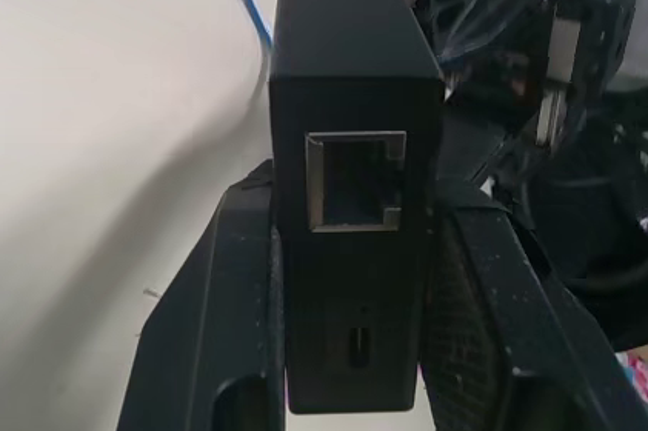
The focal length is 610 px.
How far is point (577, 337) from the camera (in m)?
0.060
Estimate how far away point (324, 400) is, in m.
0.091
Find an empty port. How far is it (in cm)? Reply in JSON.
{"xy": [354, 180], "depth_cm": 7.4}
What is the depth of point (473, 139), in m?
0.161
